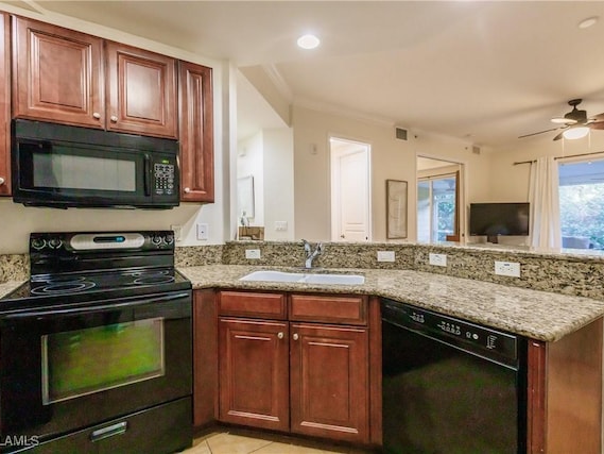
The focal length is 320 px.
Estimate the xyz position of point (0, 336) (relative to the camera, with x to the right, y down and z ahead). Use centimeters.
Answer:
(-122, 44, 129)

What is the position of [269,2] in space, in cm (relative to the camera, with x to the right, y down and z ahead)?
(-18, -122, 173)

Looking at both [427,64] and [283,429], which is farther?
[427,64]

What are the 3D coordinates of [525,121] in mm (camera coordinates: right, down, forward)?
(3336, -1564, 4663)

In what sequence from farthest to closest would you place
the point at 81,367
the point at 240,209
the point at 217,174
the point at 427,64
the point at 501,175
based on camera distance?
the point at 501,175 → the point at 240,209 → the point at 427,64 → the point at 217,174 → the point at 81,367

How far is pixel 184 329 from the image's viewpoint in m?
1.64

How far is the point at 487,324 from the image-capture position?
3.65 feet

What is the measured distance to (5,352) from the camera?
1300mm

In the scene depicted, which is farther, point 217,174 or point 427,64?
point 427,64

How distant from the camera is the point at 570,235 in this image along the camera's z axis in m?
5.32

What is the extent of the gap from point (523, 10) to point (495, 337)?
7.55ft

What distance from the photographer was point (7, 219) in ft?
5.84

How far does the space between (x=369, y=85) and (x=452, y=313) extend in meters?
2.87

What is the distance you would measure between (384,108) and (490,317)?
3.57 metres

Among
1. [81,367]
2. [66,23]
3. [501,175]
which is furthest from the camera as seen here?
[501,175]

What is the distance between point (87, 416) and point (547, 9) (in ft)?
11.8

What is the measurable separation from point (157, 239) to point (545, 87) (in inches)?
165

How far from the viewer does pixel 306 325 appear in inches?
64.9

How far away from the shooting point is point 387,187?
181 inches

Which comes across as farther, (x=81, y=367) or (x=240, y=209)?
(x=240, y=209)

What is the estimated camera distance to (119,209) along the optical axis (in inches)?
80.5

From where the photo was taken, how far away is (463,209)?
19.5 ft

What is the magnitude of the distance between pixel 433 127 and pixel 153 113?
4329 mm
